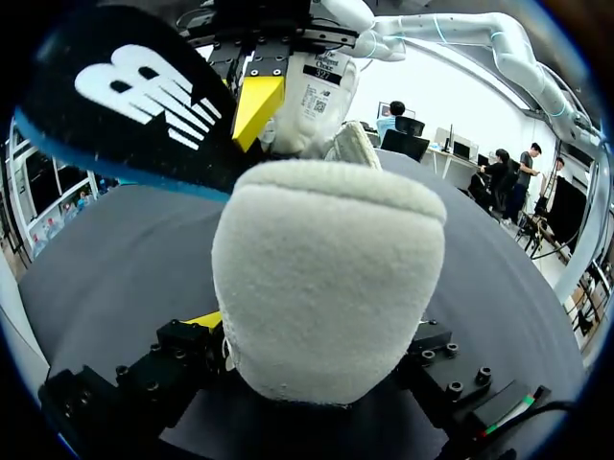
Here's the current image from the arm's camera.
1. At what distance from the camera does the spot at 441,112 appear?
2.36 m, roughly.
2. Taking 1 m as the threshold, is the spot at 446,91 beyond it from the camera? Return a boolean.
True
3. Estimate the true distance between the spot at 343,341 and the spot at 441,112.
3.85 m
4. Need the farther of the spot at 433,161 and the spot at 343,341 from the camera.
the spot at 433,161
5. Say how far the spot at 266,83 is from the spot at 446,91.
Roughly 3.92 m.
6. Hey, which is nearer the camera, the spot at 266,83 or the spot at 433,111?
It looks like the spot at 266,83 is nearer.
7. Give me the direct distance from the spot at 441,154 to the spot at 433,111.
roughly 0.85 m
